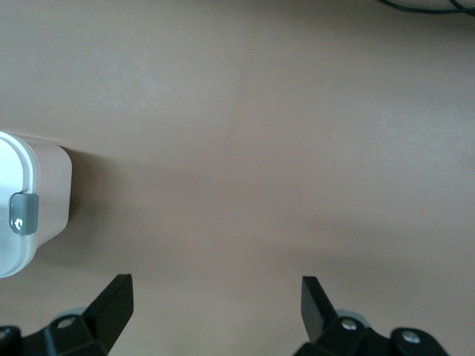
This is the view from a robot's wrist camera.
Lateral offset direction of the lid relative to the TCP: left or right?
Left
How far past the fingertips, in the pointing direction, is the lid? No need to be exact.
29 centimetres
